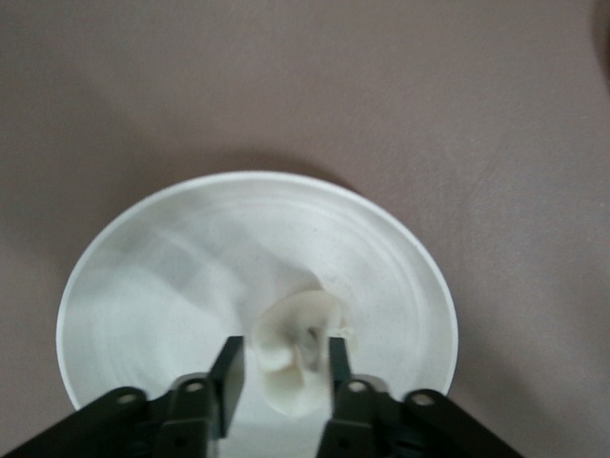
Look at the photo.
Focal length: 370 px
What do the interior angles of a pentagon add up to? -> The interior angles of a simple pentagon add up to 540 degrees.
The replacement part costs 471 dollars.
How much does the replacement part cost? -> The replacement part costs 471 dollars.
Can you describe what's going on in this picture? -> A black two-fingered gripper reaches in from the bottom of the view over a round white dish. A pale, cream-coloured lump with a folded surface sits near the gripper's fingertips. The surface underneath is a plain greyish brown with soft shadows.
The plate at pixel (x=163, y=286) from the point at pixel (x=297, y=329), distance? -> 7.2 centimetres.
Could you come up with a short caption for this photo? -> A black gripper hovers over a pale, folded morsel on a round white dish.
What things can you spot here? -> A round white dish, a pale folded lump, a black two-fingered gripper and a plain greyish-brown surface.
